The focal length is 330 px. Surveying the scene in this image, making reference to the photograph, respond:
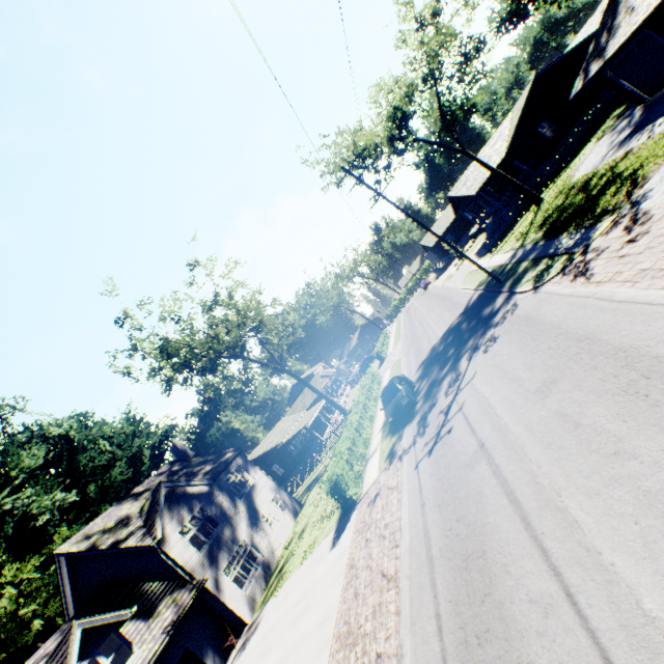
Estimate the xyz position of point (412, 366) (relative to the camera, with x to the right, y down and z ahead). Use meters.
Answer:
(6.48, 2.80, 26.77)

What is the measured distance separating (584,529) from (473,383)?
27.3ft

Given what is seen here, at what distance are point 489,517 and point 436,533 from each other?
193cm

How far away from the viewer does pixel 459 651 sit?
19.3ft

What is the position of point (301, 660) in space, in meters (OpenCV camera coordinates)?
(-0.97, 10.42, 10.53)

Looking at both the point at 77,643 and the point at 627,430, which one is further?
the point at 77,643

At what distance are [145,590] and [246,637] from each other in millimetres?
6358

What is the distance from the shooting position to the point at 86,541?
20094 mm

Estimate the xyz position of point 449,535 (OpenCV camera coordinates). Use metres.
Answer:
(2.93, 5.08, 8.27)

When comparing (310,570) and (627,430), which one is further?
(310,570)

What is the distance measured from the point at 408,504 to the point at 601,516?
6.88 m

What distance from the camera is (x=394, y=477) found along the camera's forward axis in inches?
549

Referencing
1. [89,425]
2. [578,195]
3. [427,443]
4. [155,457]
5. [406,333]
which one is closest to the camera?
[427,443]

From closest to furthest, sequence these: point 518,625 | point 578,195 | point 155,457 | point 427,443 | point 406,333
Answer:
point 518,625 → point 427,443 → point 578,195 → point 406,333 → point 155,457

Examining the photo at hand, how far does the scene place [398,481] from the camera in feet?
43.5

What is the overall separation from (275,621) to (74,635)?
812 cm

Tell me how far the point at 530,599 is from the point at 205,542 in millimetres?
20891

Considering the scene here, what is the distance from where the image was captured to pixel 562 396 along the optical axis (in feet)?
26.5

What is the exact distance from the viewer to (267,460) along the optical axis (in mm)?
41594

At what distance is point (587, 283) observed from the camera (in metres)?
10.8

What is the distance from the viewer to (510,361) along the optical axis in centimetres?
1183

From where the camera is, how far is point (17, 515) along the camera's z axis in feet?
127
